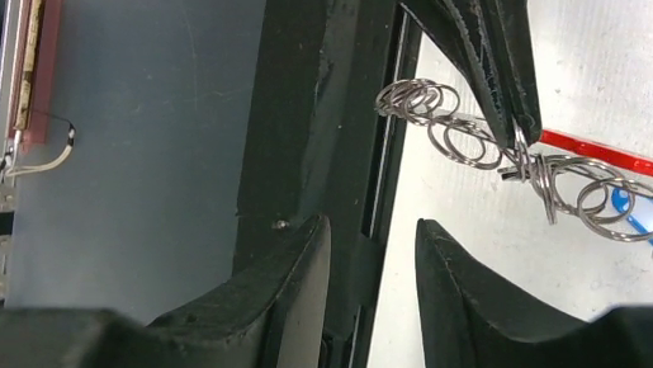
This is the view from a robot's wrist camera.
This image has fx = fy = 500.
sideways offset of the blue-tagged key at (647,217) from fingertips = Right: 0.17 meters.
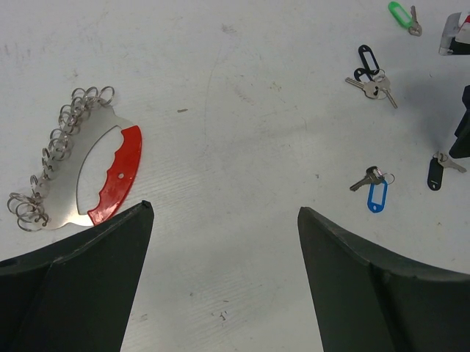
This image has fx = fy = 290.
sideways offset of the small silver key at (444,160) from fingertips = Right: 0.30 meters.
